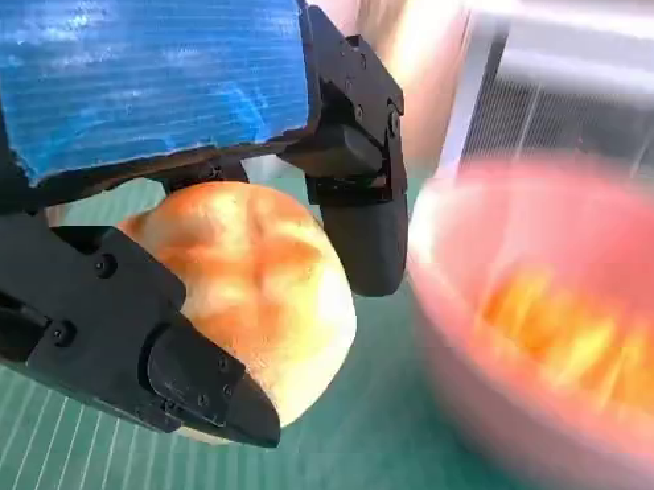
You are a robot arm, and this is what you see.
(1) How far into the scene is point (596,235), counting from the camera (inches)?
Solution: The depth is 12.6 inches.
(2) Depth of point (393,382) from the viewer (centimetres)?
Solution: Somewhere near 30.9 centimetres.
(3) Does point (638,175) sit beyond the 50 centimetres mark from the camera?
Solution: Yes.
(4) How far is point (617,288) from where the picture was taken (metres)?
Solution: Depth: 0.314 metres.
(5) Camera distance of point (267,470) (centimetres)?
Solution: About 25.6 centimetres.
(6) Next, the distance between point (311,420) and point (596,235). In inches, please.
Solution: 8.0 inches or so.
